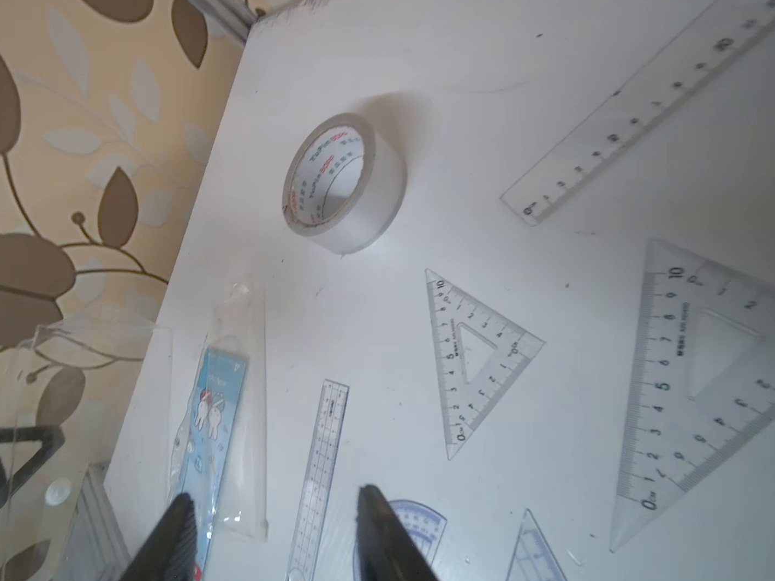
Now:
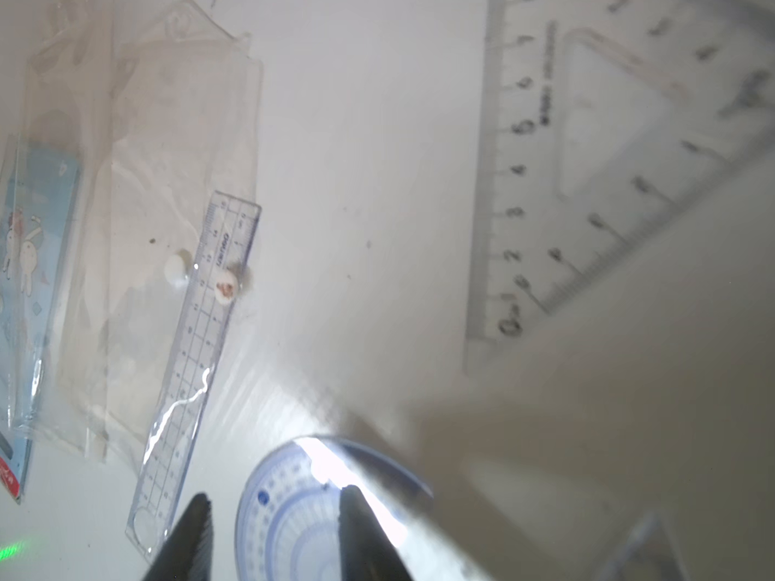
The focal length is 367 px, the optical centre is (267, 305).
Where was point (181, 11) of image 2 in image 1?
[302, 297]
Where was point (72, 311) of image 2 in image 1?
[242, 447]
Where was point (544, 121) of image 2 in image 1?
[457, 355]
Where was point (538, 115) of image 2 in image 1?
[454, 352]
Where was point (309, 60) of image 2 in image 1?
[364, 324]
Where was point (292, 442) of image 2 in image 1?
hidden
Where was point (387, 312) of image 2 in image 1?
[412, 434]
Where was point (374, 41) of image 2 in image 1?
[390, 319]
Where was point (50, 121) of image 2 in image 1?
[227, 341]
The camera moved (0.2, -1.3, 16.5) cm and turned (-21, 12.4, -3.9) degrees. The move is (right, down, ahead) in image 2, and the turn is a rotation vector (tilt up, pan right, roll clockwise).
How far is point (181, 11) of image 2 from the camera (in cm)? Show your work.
In image 1: (302, 297)
Lens distortion: small, but non-square pixels can throw off triangulation
Depth by eye ≈ 16.3 cm
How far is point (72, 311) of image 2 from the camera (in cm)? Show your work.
In image 1: (242, 447)
Lens distortion: small, but non-square pixels can throw off triangulation
Depth by eye ≈ 21.1 cm
